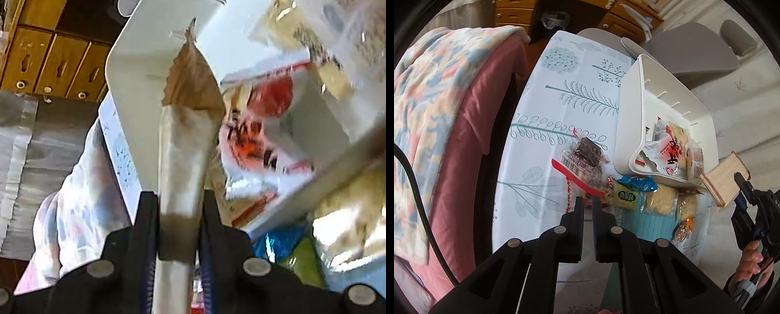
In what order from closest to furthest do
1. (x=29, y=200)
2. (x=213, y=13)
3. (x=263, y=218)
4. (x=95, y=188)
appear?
(x=263, y=218) → (x=213, y=13) → (x=95, y=188) → (x=29, y=200)

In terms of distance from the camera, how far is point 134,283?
75mm

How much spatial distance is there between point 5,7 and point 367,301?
163.2 centimetres

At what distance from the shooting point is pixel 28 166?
1562mm

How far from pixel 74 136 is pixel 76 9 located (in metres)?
0.578

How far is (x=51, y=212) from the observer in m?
1.067

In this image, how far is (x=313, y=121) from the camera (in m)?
0.238

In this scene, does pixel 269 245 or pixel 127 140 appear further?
pixel 127 140

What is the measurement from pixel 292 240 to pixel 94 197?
0.582 meters

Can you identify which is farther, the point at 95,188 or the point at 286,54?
the point at 95,188

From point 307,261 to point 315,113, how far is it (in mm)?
118

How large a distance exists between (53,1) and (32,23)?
121 mm

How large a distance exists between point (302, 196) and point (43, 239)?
1064 millimetres

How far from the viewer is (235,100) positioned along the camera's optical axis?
0.255 metres

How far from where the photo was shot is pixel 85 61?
135.0 cm

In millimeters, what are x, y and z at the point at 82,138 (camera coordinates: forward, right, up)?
(1537, -510, 79)

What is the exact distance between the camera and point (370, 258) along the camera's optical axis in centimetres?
20.8

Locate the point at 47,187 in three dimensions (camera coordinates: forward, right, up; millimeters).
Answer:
(1723, -770, -176)

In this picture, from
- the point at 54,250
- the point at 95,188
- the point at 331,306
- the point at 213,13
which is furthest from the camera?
the point at 54,250

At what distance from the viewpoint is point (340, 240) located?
0.736 ft

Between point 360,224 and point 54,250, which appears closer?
point 360,224

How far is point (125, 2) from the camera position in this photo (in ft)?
1.545

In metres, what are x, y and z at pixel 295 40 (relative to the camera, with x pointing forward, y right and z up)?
(0.243, 0.079, 0.086)
